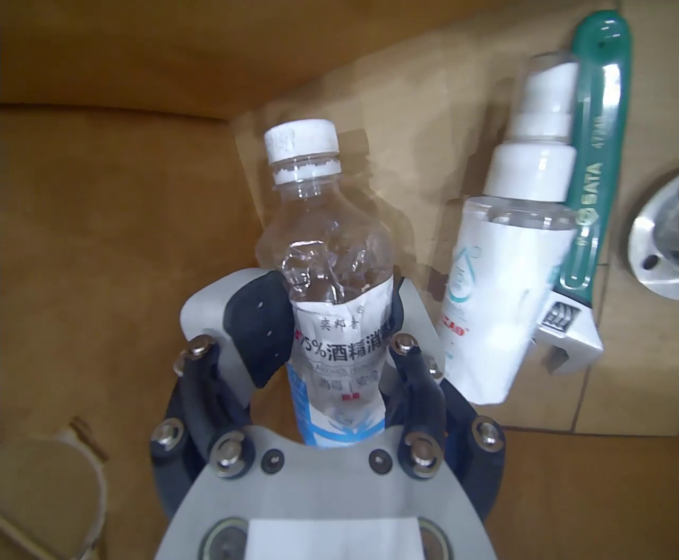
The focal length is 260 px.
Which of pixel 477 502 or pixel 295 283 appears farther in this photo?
pixel 295 283

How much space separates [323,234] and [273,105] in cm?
8.9

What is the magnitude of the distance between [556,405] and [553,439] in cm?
2.2

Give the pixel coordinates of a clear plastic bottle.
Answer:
(323, 255)

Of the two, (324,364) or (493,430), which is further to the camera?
(324,364)

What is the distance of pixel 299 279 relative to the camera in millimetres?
107

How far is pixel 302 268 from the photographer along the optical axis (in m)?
0.105

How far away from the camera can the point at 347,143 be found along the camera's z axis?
0.420 feet

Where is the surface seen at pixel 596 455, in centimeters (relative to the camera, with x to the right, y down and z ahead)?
(14.9, 9.7, 12.6)

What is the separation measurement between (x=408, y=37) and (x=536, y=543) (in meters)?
0.236

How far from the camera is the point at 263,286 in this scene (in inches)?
4.09

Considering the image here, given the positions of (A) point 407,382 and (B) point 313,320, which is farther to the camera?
(B) point 313,320

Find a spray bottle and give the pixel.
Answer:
[499,287]

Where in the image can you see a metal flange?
(658, 248)

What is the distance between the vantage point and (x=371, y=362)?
0.120 meters

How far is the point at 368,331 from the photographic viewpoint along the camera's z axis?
114 mm

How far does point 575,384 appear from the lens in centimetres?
13.0

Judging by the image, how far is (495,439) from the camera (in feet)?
0.223

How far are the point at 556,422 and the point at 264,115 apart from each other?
9.76 inches

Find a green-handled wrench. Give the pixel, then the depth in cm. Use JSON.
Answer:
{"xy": [594, 159], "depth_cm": 8.3}

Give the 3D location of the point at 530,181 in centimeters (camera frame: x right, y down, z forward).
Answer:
(6.6, -3.3, 8.0)
